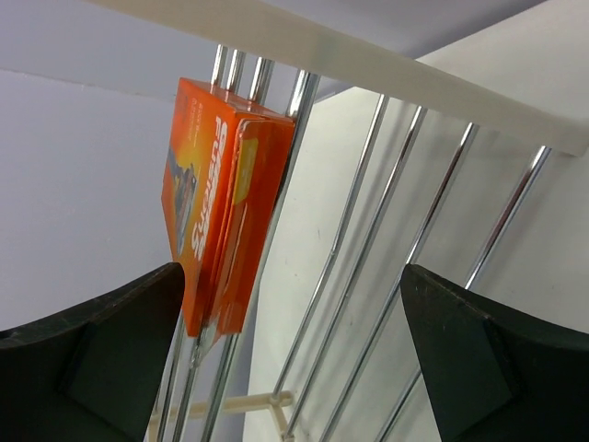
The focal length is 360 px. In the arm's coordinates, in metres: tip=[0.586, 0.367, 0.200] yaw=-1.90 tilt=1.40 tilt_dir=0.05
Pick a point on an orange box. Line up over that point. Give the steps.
Orange box: pixel (230, 143)
Spot straight below the gripper: (548, 284)
Gap right in the picture: about 0.019 m (as if seen from straight overhead; perspective puts the point's pixel left of the landing spot)
Gap up in the picture: about 0.039 m
Picture right, in the arm's axes = (cos(yaw), sin(yaw)) = (cos(-1.90), sin(-1.90)) = (-0.323, -0.946)
Picture up, in the arm's axes = (-sin(yaw), cos(yaw)) = (0.946, -0.323)
Move = gap right * picture right + gap up * picture up = 0.019 * (-0.323, -0.946) + 0.039 * (0.946, -0.323) = (0.031, -0.031) m
Target = tip + move = (0.586, 0.367) + (0.031, -0.031) = (0.617, 0.336) m
Length of the move = sqrt(0.031^2 + (-0.031)^2) = 0.044 m
Lined up already (within 0.02 m)? 0.044 >= 0.02, so no
